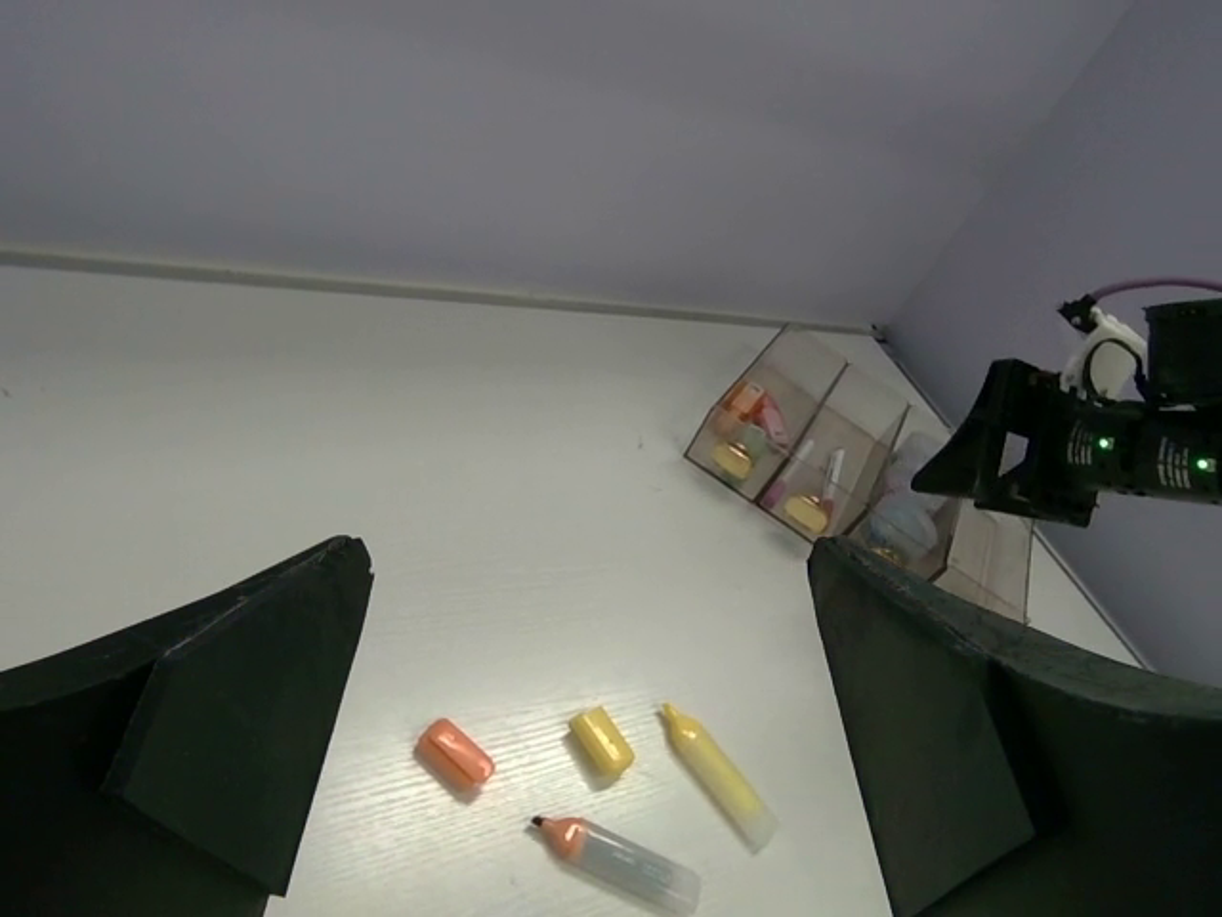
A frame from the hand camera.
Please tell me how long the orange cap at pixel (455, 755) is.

4.4 centimeters

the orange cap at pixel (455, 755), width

2.7 centimeters

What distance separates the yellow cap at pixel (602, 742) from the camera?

44.8 centimeters

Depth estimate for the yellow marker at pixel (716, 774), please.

46.9 centimeters

